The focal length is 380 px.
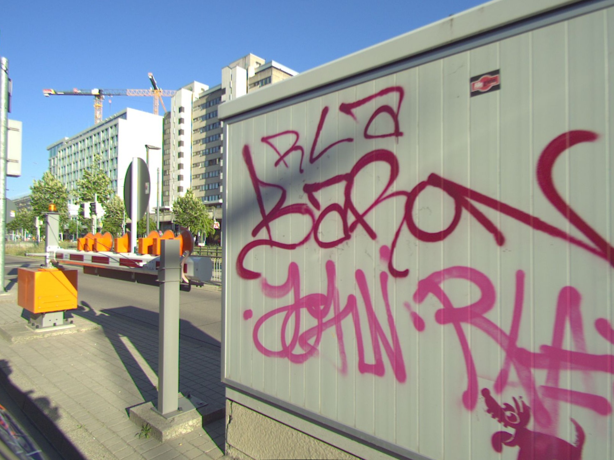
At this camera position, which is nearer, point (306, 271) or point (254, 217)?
point (254, 217)

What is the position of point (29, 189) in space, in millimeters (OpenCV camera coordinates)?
(-20937, -2971, 28824)

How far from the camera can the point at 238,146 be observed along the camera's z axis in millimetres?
2277

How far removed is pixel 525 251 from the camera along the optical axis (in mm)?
1172

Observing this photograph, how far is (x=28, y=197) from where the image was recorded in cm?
2884

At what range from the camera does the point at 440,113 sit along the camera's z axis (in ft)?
4.34

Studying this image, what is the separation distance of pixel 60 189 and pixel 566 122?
1395 inches

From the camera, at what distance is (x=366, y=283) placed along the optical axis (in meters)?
9.13

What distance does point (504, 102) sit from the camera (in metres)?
1.24

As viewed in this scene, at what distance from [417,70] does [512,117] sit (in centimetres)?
36

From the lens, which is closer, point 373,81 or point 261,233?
point 373,81

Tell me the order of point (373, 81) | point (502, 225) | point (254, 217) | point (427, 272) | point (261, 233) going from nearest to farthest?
point (502, 225), point (373, 81), point (254, 217), point (261, 233), point (427, 272)

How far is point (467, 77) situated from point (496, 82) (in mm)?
164

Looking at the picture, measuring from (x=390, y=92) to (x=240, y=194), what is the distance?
899 mm

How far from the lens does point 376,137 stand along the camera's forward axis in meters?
1.58

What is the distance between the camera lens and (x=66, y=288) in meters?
10.7

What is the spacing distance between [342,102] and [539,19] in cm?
73

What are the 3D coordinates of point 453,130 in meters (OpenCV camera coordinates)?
(0.49, -0.33, 1.28)

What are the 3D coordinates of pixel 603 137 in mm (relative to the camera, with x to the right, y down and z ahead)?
(866, -263, 1122)

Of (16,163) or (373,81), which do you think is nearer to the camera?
(373,81)

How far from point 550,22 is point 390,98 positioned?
53cm

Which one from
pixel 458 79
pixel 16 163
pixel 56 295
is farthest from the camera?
pixel 56 295

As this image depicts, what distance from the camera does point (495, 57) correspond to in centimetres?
124
